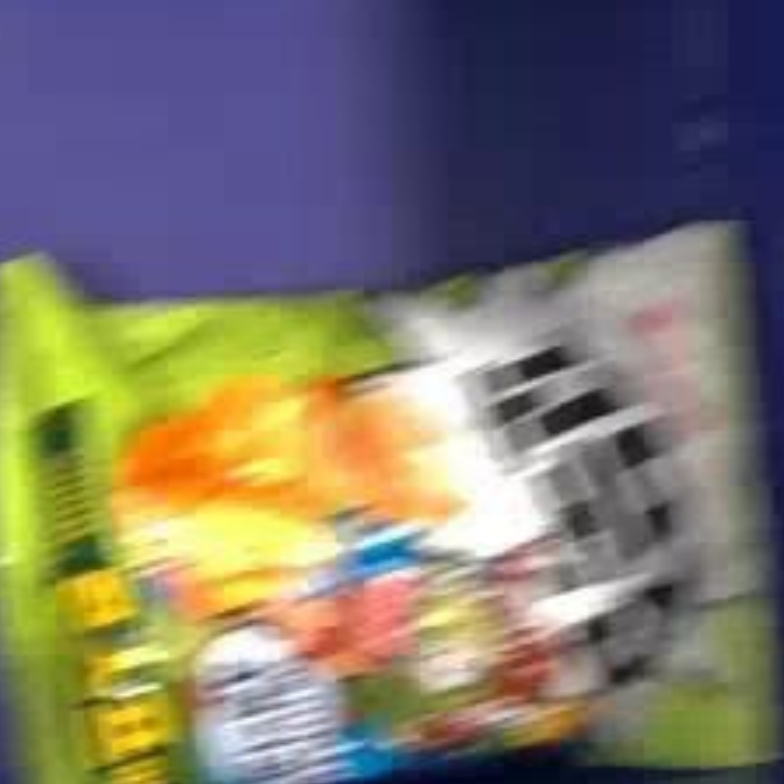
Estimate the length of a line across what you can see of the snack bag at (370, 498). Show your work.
True span ≈ 14.0 cm
Edge pixels: (353, 294), (395, 772)
Span in pixels = sqrt((395 - 353)^2 + (772 - 294)^2) = 480 px
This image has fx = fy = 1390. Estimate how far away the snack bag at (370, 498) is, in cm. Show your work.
Distance from the camera = focal length * true span / span in pixels = 1390 * 14.0 / 480 = 40.5 cm
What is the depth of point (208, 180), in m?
0.425
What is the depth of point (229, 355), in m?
0.393
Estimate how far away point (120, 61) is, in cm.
42.1
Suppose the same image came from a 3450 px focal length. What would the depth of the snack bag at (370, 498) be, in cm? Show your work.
Distance from the camera = focal length * true span / span in pixels = 3450 * 14.0 / 480 = 100.6 cm
